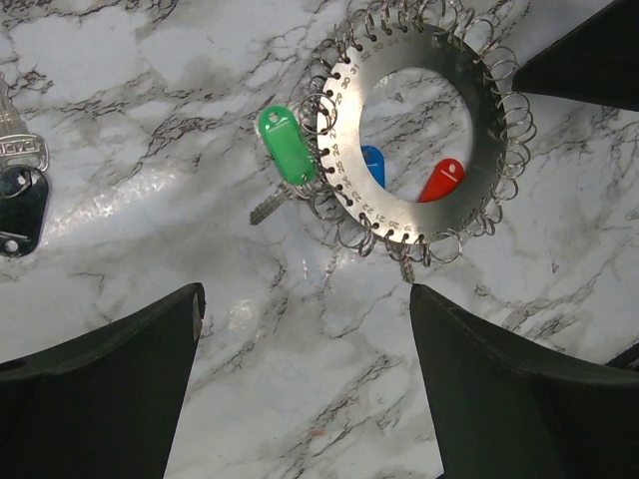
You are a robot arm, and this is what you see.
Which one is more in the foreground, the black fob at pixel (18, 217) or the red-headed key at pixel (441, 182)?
I'd say the black fob.
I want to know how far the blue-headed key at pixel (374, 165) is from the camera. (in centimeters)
Approximately 25 cm.
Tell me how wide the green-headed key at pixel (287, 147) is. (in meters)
Maybe 0.02 m.
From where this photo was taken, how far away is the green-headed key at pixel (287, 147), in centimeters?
Somewhere near 23 cm.
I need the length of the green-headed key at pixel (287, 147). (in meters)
close to 0.05 m
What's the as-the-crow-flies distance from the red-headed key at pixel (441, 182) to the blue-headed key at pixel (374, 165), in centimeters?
Estimated: 5 cm.
